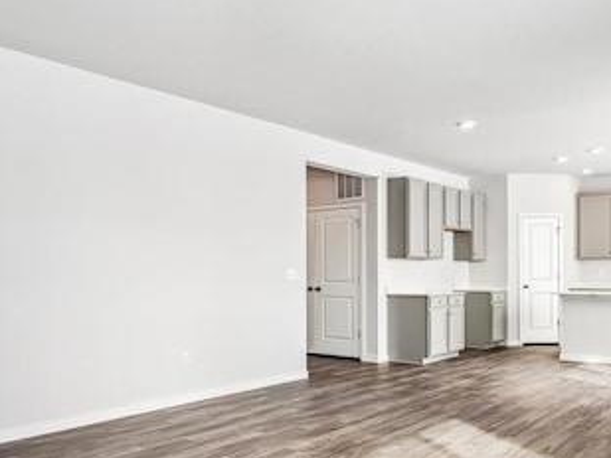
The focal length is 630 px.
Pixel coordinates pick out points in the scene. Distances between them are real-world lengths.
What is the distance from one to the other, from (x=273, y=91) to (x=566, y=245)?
21.6ft

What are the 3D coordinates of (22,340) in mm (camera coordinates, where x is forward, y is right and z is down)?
(4253, -1975, 781)

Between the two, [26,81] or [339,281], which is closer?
[26,81]

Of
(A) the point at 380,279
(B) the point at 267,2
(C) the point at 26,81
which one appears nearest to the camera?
(B) the point at 267,2

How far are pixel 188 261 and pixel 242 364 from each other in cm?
121

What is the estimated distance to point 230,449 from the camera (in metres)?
3.99

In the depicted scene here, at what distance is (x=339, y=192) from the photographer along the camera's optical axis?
865 centimetres

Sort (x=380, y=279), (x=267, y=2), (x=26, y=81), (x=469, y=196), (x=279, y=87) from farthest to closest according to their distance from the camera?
(x=469, y=196) → (x=380, y=279) → (x=279, y=87) → (x=26, y=81) → (x=267, y=2)

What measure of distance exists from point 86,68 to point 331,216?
4.46 m

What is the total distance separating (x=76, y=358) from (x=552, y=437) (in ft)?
11.4

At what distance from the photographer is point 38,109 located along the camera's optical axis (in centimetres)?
451

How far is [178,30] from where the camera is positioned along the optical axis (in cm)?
410

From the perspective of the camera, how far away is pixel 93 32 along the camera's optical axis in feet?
13.5

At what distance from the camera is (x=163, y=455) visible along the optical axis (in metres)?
3.84

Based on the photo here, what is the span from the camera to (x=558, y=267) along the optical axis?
33.1 ft

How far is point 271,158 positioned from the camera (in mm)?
6587

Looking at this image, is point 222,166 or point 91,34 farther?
point 222,166

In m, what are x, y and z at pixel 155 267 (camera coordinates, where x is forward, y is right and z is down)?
(5.25, -1.27, 0.33)

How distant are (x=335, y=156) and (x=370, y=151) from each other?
0.76m

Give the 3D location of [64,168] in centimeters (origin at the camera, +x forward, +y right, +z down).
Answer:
(463, -178, -44)

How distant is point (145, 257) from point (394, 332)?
13.4ft

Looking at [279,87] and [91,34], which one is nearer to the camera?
[91,34]

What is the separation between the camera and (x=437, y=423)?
4729 mm
